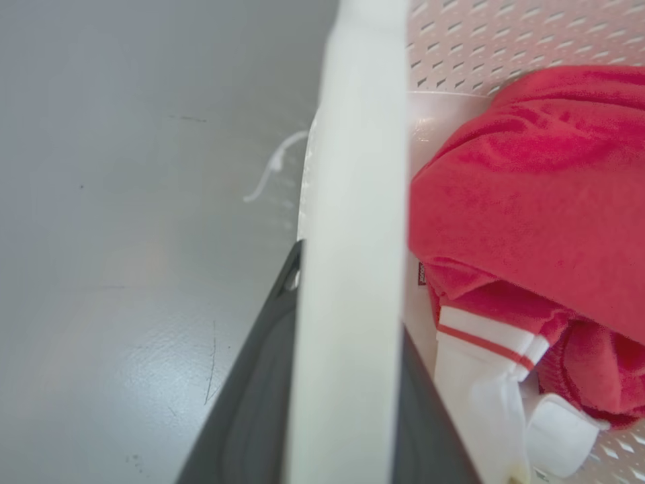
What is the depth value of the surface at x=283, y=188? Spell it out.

One hundred ninety millimetres

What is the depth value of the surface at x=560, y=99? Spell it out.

One hundred forty-one millimetres

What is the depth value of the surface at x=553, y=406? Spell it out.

One hundred forty-five millimetres

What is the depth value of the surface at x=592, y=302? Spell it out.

One hundred eleven millimetres

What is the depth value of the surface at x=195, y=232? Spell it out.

One hundred eighty-four millimetres

